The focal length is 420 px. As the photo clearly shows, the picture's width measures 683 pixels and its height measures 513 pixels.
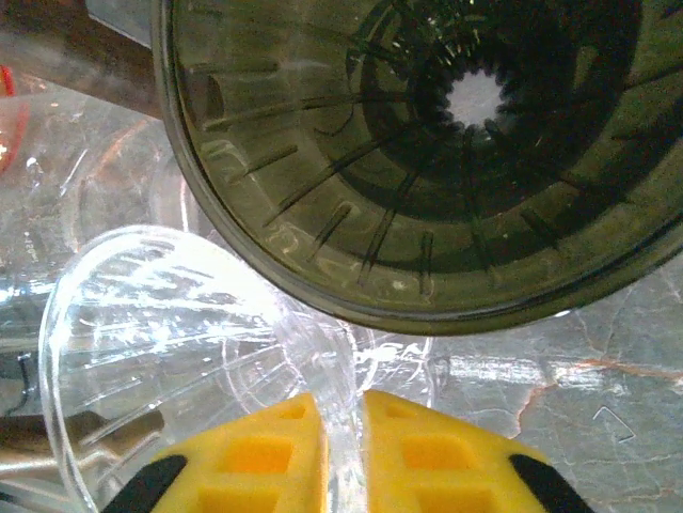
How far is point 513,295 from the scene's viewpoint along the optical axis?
0.067 meters

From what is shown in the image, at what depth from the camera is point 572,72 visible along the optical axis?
0.116m

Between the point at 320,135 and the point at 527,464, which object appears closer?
the point at 527,464

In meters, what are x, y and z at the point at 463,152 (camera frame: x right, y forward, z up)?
(0.037, 0.132, 0.032)

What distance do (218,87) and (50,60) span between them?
50 millimetres

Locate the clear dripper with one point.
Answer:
(183, 320)

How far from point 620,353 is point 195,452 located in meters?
0.129

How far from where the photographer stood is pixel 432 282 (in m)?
0.077

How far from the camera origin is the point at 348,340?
6.45 inches

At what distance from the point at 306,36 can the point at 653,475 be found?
0.167 metres

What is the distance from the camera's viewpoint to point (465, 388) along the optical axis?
15.4 cm

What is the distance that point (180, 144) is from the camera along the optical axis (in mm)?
79

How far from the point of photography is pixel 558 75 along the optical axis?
0.121m

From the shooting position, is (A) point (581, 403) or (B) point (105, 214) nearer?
(A) point (581, 403)

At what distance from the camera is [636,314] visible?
128 millimetres

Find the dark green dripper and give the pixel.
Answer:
(427, 160)

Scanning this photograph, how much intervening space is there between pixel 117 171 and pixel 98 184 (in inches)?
0.68

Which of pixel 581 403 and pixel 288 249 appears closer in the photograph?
pixel 288 249

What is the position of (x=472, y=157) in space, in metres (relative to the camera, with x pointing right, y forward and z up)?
(0.040, 0.130, 0.030)
